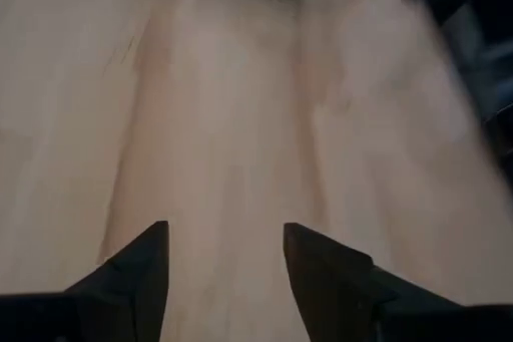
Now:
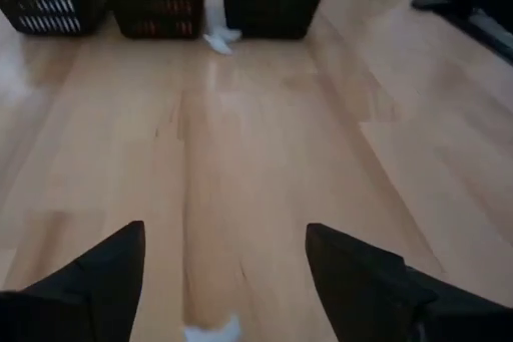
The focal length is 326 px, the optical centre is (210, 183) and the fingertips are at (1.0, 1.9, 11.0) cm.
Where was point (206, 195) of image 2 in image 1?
[148, 148]
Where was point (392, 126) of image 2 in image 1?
[341, 116]
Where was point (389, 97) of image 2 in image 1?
[349, 84]
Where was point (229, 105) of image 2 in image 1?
[198, 48]
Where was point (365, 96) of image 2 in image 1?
[328, 75]
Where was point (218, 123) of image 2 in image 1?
[181, 66]
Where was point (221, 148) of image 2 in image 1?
[176, 98]
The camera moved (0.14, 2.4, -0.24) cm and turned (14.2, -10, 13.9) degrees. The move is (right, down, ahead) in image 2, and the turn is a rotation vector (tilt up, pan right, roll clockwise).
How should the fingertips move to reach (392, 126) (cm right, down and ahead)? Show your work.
Match in image 1: (341, 116)
Lens distortion: small
With the camera's turn undone = (341, 116) rotated by (-14.2, 10, -13.9) degrees = (395, 157)
Disparity in y = 157 - 126 = 31 px
Pixels from centre = 157 - 183 = -26 px
Depth = (focal length * move down - pixels from centre * move ahead) / disparity = (326 * 2.4 - (-26) * (-0.24)) / 31 = (782.4 - 6.24) / 31 = 776.16 / 31 = 25.0 cm
Right of the camera = (x - centre x) * depth / focal length = (392 - 210) * 25.0 / 326 = 14.0 cm
Down from the camera = (y - centre y) * depth / focal length = (126 - 183) * 25.0 / 326 = -4.4 cm
From the fingertips = (right, down, depth) - fingertips = (14.0, -4.4, 25.0) - (1.0, 1.9, 11.0) = (13.0, -6.3, 14.0) cm
Between the fingers? no
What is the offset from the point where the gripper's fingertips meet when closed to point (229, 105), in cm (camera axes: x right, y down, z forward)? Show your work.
Match in image 1: (198, 48)
Lens distortion: small
With the camera's turn undone = (198, 48) rotated by (-14.2, 10, -13.9) degrees = (233, 134)
Disparity in y = 134 - 105 = 29 px
Pixels from centre = 134 - 183 = -49 px
Depth = (focal length * move down - pixels from centre * move ahead) / disparity = (326 * 2.4 - (-49) * (-0.24)) / 29 = (782.4 - 11.76) / 29 = 770.64 / 29 = 26.6 cm
Right of the camera = (x - centre x) * depth / focal length = (229 - 210) * 26.6 / 326 = 1.6 cm
Down from the camera = (y - centre y) * depth / focal length = (105 - 183) * 26.6 / 326 = -6.4 cm
From the fingertips = (right, down, depth) - fingertips = (1.6, -6.4, 26.6) - (1.0, 1.9, 11.0) = (0.6, -8.3, 15.6) cm
Between the fingers? no
